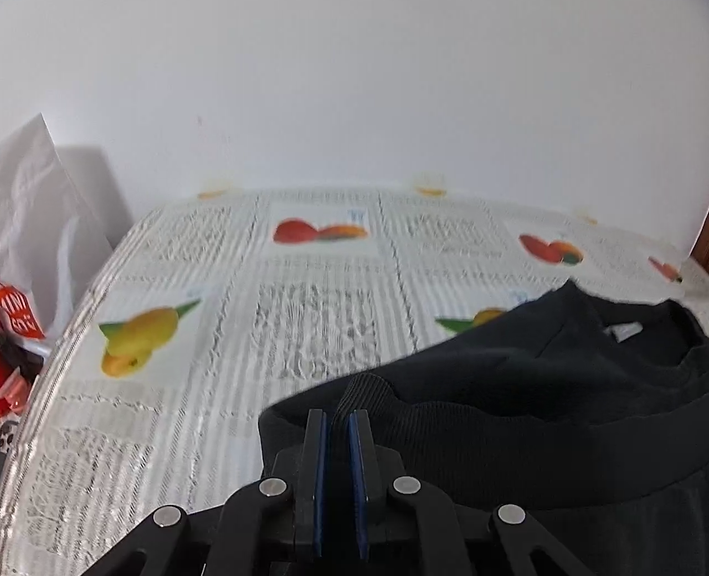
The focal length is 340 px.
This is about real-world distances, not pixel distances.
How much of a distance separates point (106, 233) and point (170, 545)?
46.1 cm

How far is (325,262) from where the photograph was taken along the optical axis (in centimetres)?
25.9

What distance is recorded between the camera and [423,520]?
0.058 m

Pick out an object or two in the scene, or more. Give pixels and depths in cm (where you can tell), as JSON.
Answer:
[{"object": "black sweatshirt", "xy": [563, 391], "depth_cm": 15.5}, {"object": "white paper bag", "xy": [31, 214]}, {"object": "white lace-pattern cloth", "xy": [230, 336]}]

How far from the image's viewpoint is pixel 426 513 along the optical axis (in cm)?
6.0

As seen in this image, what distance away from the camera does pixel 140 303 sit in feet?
0.708

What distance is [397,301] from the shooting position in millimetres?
229

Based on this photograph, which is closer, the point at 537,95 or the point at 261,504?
the point at 261,504

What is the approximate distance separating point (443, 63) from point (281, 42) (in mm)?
161

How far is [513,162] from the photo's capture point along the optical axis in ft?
1.161

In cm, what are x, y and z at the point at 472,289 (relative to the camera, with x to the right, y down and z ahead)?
(8.8, 0.0, 24.6)

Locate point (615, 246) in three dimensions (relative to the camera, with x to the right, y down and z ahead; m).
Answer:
(0.328, -0.064, 0.337)

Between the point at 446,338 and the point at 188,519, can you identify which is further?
the point at 446,338

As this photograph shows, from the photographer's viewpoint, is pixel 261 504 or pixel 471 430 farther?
pixel 471 430

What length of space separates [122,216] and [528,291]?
46.5cm

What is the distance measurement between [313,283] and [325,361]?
0.069m

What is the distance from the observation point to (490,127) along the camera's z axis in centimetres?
32.9

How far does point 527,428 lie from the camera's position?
0.136 metres
